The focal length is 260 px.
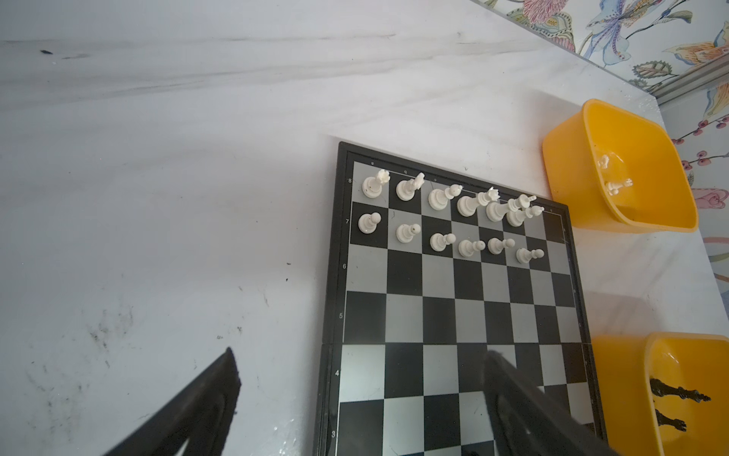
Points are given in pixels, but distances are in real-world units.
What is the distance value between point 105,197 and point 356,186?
0.18 m

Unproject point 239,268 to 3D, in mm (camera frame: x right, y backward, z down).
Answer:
(-94, -197, 34)

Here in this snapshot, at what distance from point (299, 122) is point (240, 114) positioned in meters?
0.05

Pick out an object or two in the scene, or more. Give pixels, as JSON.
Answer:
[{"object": "yellow tub", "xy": [631, 221]}]

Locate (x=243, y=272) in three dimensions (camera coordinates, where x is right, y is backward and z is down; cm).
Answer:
(-9.1, -19.8, 3.7)

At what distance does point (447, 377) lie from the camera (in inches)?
8.62

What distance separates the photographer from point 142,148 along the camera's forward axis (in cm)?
19.2

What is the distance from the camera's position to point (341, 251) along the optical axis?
0.686ft

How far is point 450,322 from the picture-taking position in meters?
0.23

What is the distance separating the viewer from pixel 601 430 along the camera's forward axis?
270mm

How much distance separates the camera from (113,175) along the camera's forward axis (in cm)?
18.1

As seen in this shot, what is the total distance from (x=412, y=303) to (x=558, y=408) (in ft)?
0.52

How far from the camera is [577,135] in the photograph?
32.4cm

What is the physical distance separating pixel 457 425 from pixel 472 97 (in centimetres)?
35.5

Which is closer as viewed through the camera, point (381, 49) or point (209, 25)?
point (209, 25)

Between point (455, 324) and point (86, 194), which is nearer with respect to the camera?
point (86, 194)

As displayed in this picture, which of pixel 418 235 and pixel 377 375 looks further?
pixel 418 235

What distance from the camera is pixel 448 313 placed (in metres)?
0.23
